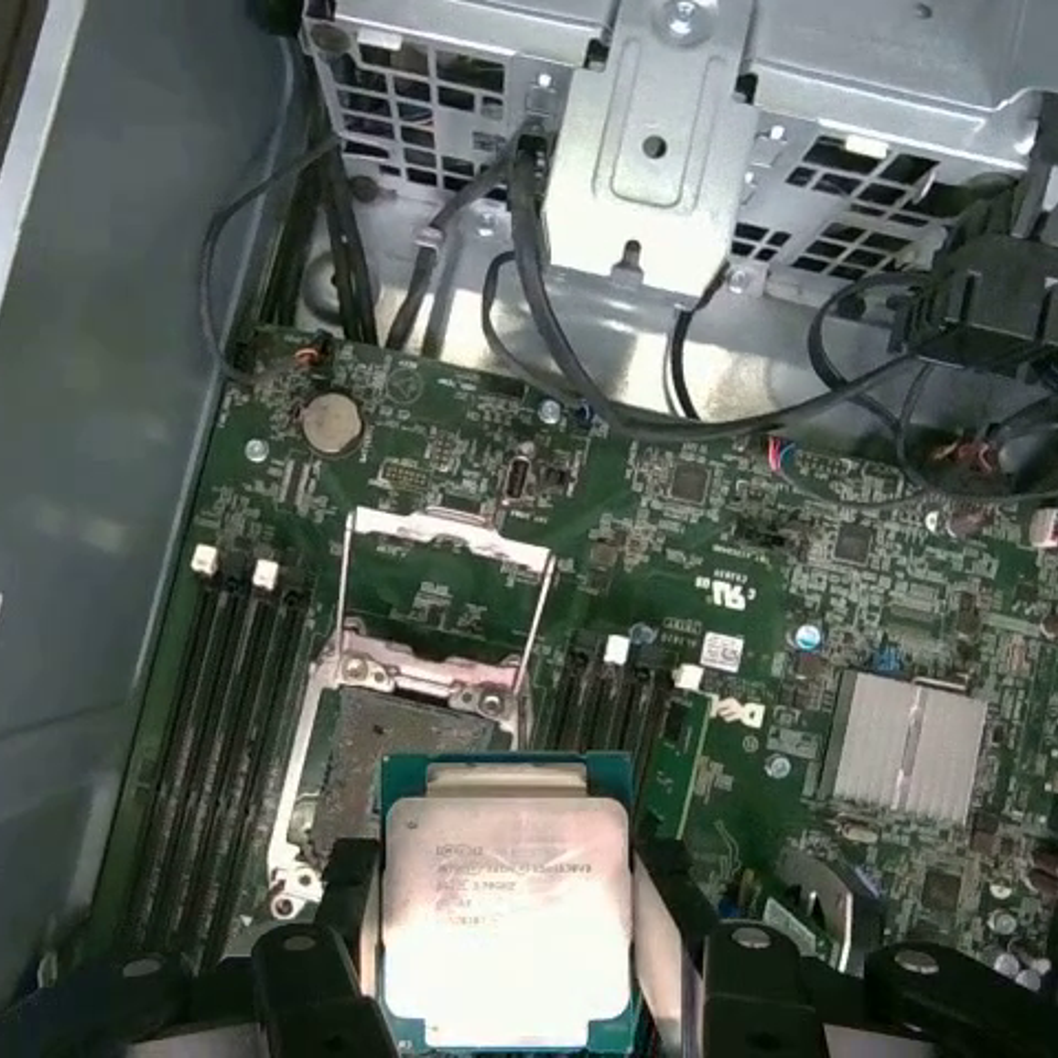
Input: In the actual world, the coin battery at (333,419) is how far from the green motherboard at (752,552) in metres? Answer in JSON.
Output: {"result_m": 0.148}
Input: So how far away from us is the finned silver heatsink in this picture in metres? Answer in JSON.
Output: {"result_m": 0.279}
Input: Do you think the coin battery or the perforated metal drive cage is closer to the camera? Answer in JSON.
Output: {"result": "perforated metal drive cage"}
